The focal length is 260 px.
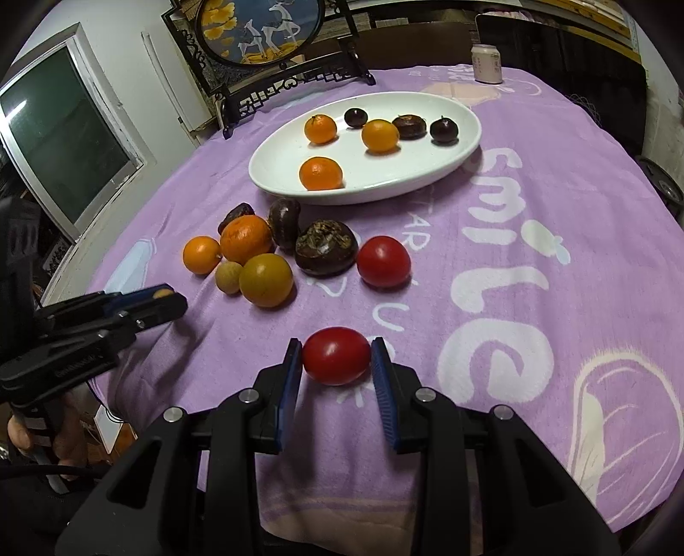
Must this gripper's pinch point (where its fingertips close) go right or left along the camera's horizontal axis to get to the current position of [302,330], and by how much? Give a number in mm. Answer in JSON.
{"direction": "left", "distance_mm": 24}

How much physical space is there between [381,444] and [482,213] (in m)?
0.171

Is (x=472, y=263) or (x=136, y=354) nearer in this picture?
(x=472, y=263)

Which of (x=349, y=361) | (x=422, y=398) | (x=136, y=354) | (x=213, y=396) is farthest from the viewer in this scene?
(x=136, y=354)

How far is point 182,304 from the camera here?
0.154 metres

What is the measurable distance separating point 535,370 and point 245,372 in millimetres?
170

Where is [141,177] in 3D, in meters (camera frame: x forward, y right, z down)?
(1.033, -1.057, -0.546)

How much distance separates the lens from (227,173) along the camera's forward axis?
1.133ft

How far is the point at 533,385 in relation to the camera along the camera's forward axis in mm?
98

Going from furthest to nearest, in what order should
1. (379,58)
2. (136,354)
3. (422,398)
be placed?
(379,58), (136,354), (422,398)

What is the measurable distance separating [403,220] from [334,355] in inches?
4.86

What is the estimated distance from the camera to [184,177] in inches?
17.59

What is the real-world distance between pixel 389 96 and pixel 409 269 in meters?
0.301

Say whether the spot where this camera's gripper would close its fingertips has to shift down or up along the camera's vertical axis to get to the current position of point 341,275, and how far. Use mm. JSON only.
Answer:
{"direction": "up", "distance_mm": 39}

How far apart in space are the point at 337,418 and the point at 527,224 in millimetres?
180

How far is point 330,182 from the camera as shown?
213 millimetres

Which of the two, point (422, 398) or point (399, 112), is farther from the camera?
point (399, 112)

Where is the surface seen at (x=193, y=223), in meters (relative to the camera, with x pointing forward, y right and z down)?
(0.292, -0.185, -0.071)

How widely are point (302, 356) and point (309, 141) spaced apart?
0.299 meters

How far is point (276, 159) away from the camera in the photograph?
0.296 meters

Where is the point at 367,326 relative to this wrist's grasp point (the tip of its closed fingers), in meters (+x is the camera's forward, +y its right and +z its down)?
(0.023, 0.015, -0.009)

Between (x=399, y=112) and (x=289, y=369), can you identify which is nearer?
(x=289, y=369)

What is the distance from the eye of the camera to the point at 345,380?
11.6 centimetres

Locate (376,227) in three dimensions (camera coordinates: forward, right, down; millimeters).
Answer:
(197, 29, -40)

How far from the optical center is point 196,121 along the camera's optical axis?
4.013ft

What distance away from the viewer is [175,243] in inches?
10.94

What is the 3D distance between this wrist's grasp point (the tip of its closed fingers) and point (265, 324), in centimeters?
6.8
